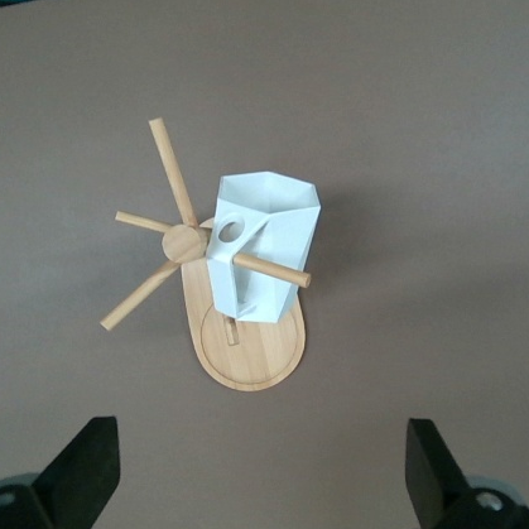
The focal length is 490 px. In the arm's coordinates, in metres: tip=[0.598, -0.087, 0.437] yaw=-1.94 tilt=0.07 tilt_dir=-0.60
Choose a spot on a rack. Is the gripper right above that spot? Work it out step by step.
Rack: pixel (253, 350)
Spot straight below the gripper: (279, 307)
Offset right in the picture ~ -0.034 m
Offset up in the picture ~ -0.052 m
Picture right, in the arm's axes = (cos(yaw), sin(yaw)) = (cos(-1.94), sin(-1.94)) = (-0.361, -0.933)
Picture up, in the arm's axes = (-sin(yaw), cos(yaw)) = (0.933, -0.361)
Move = offset right * picture right + offset up * picture up = -0.034 * (-0.361, -0.933) + (-0.052) * (0.933, -0.361) = (-0.036, 0.050) m
New position = tip + move = (0.598, -0.087) + (-0.036, 0.050) = (0.562, -0.037) m
Distance to move = sqrt((-0.036)**2 + 0.050**2) = 0.062 m
Lined up (within 0.02 m)? 0.062 >= 0.02, so no
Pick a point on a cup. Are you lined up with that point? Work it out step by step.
Cup: pixel (260, 250)
Spot straight below the gripper: (279, 307)
Offset right in the picture ~ -0.009 m
Offset up in the picture ~ 0.068 m
Picture right, in the arm's axes = (cos(yaw), sin(yaw)) = (cos(-1.94), sin(-1.94)) = (-0.361, -0.933)
Picture up, in the arm's axes = (-sin(yaw), cos(yaw)) = (0.933, -0.361)
Move = offset right * picture right + offset up * picture up = -0.009 * (-0.361, -0.933) + 0.068 * (0.933, -0.361) = (0.067, -0.016) m
New position = tip + move = (0.598, -0.087) + (0.067, -0.016) = (0.665, -0.103) m
Distance to move = sqrt(0.067**2 + (-0.016)**2) = 0.069 m
Lined up (within 0.02 m)? 0.069 >= 0.02, so no
